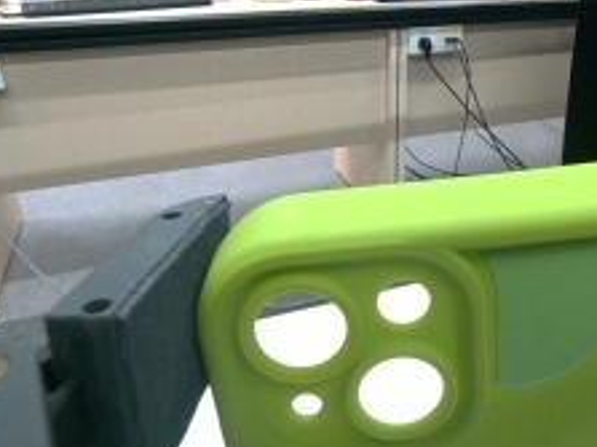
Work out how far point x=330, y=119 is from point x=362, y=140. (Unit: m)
0.130 m.

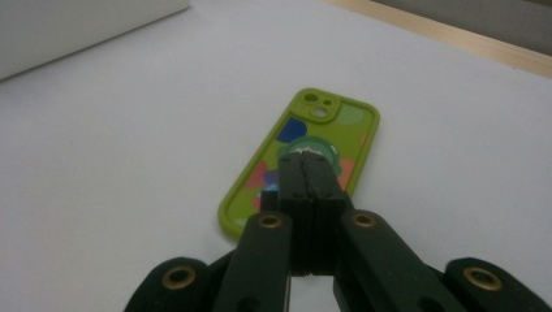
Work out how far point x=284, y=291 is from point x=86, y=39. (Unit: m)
0.374 m.

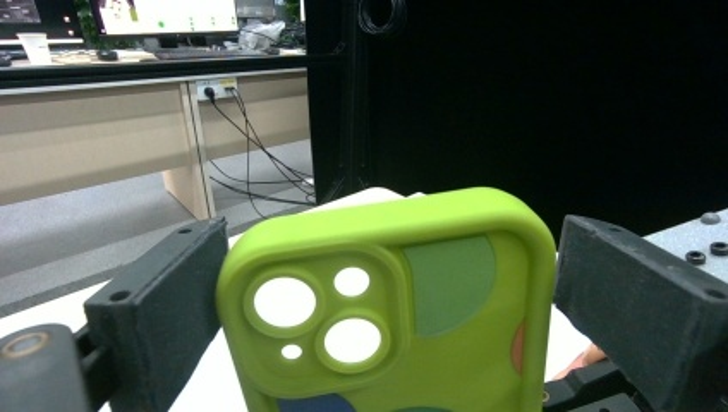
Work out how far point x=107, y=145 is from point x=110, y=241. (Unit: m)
0.508 m.

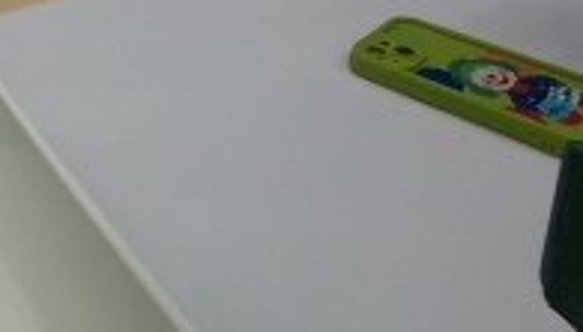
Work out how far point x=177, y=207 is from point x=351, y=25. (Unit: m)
0.227 m.

